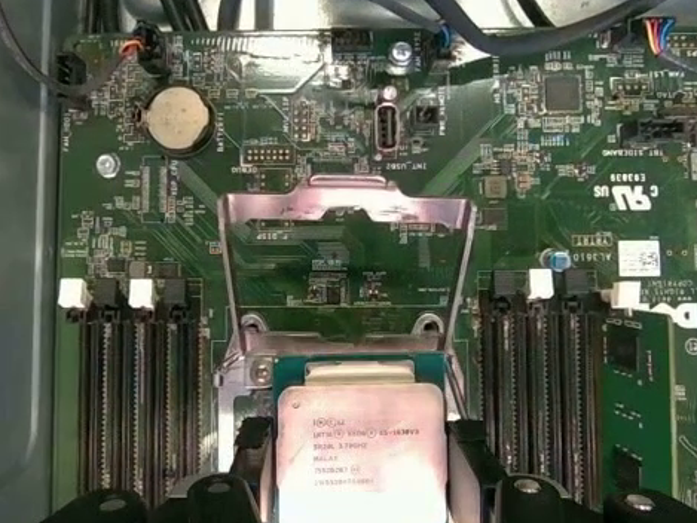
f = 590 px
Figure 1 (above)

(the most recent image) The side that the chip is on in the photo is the right.
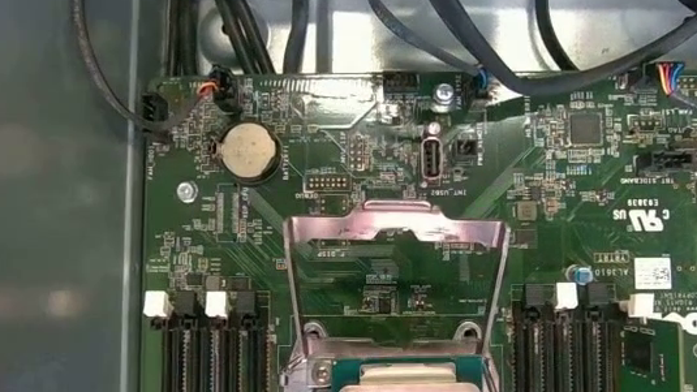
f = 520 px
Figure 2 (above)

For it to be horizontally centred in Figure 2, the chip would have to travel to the left.
